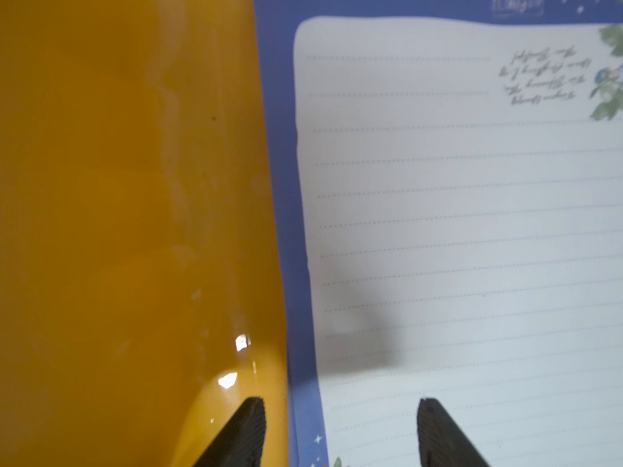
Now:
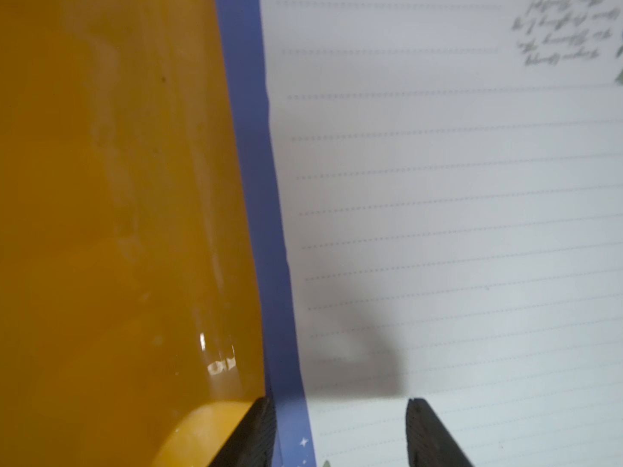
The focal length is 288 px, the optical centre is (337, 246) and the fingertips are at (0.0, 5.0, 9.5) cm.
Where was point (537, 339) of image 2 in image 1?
[533, 343]
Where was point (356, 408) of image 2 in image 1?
[366, 404]
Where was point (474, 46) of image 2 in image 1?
[467, 89]
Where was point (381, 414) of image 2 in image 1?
[389, 409]
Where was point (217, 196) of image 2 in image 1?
[252, 212]
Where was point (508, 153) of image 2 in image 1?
[499, 177]
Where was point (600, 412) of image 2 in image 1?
[595, 415]
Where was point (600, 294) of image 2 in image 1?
[588, 303]
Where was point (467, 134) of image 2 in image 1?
[463, 161]
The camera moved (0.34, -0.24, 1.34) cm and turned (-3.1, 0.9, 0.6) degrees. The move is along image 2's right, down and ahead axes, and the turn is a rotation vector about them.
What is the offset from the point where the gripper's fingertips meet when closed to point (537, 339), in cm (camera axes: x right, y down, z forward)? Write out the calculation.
Same point in image 1: (533, 343)
Lens distortion: small
Corrected for the turn = (533, 343) rotated by (3.1, -0.9, -0.6) degrees = (524, 323)
Parallax in y = 323 - 339 = -16 px
Pixels from centre = 323 - 246 = 77 px
Depth = (focal length · move down - pixels from centre · move ahead) / parallax = (288 · (-0.24) - 77 · 1.34) / (-16) = (-69.12 - 103.18) / (-16) = -172.3 / (-16) = 10.8 cm
Right of the camera ≈ 7.5 cm
Down from the camera ≈ 3.2 cm
Offset = (right, down, depth) - fingertips = (7.5, 3.2, 10.8) - (0.0, 5.0, 9.5) = (7.5, -1.8, 1.3) cm
Between the fingers? no
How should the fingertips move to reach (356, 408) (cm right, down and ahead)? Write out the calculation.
Same point in image 1: (366, 404)
Lens distortion: small
Corrected for the turn = (366, 404) rotated by (3.1, -0.9, -0.6) degrees = (362, 384)
Parallax in y = 384 - 408 = -24 px
Pixels from centre = 384 - 246 = 138 px
Depth = (focal length · move down - pixels from centre · move ahead) / parallax = (288 · (-0.24) - 138 · 1.34) / (-24) = (-69.12 - 184.92) / (-24) = -254.04 / (-24) = 10.6 cm
Right of the camera ≈ 0.7 cm
Down from the camera ≈ 5.6 cm
Offset = (right, down, depth) - fingertips = (0.7, 5.6, 10.6) - (0.0, 5.0, 9.5) = (0.7, 0.6, 1.1) cm
Between the fingers? maybe
